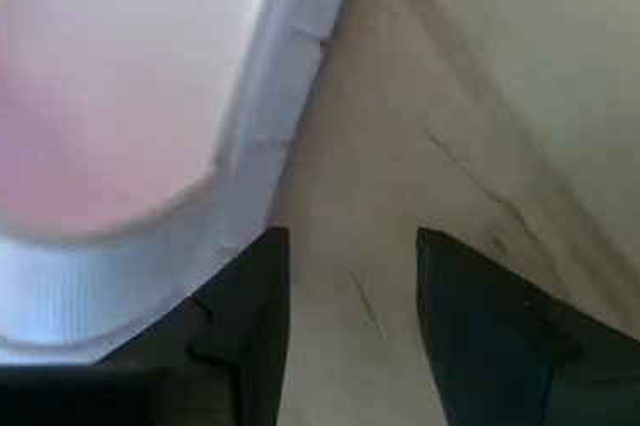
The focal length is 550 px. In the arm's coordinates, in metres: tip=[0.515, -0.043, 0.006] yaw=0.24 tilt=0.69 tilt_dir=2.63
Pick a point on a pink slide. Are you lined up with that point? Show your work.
Pink slide: pixel (80, 115)
Where the gripper would land if lowered straight down: (391, 251)
Error right in the picture ≈ -0.084 m
Error up in the picture ≈ 0.036 m
Picture right, in the arm's axes = (cos(yaw), sin(yaw)) = (cos(0.24), sin(0.24)) = (0.971, 0.238)
Picture up, in the arm's axes = (-sin(yaw), cos(yaw)) = (-0.238, 0.971)
Move = error right × picture right + error up × picture up = -0.084 × (0.971, 0.238) + 0.036 × (-0.238, 0.971) = (-0.090, 0.015) m
New position = tip + move = (0.515, -0.043) + (-0.090, 0.015) = (0.425, -0.028) m
Distance to move = √((-0.090)² + 0.015²) = 0.091 m
Lined up (within 0.02 m)? 0.091 ≥ 0.02, so no
